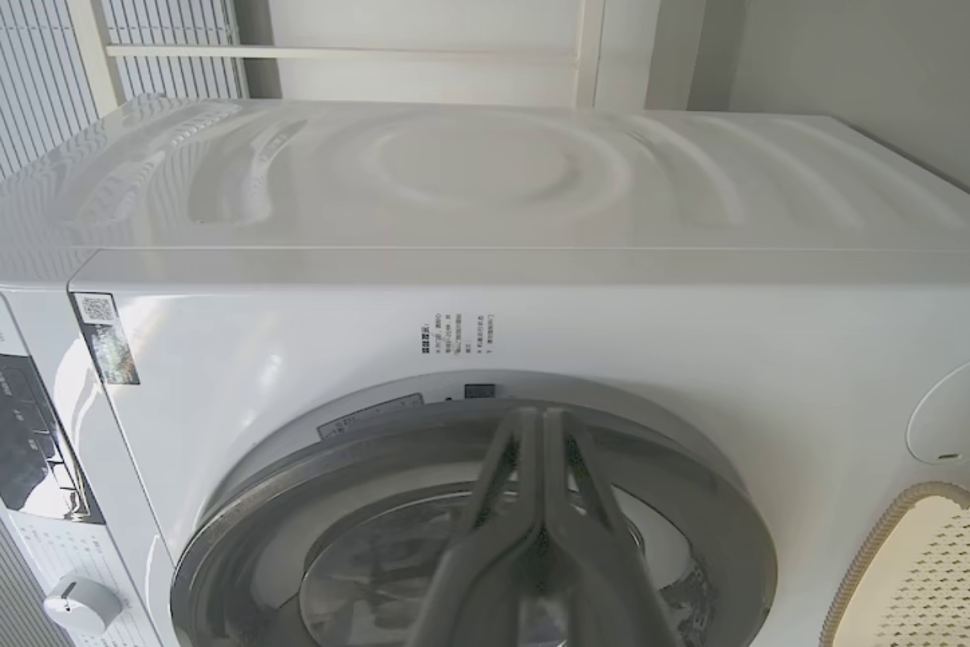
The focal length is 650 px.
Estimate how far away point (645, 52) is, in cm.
127.5
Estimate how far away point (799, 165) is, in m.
0.647
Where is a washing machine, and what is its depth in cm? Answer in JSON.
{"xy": [236, 320], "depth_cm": 41.3}
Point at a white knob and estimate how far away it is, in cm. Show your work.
Pixel: (81, 606)
Edge pixels: (53, 589), (110, 622)
Apparent size = sqrt((110 - 53)^2 + (622 - 589)^2) = 66 px
True size ≈ 5.4 cm
Depth = focal length * true size / apparent size = 650 * 5.4 / 66 = 53.2 cm
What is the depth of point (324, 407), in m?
0.455
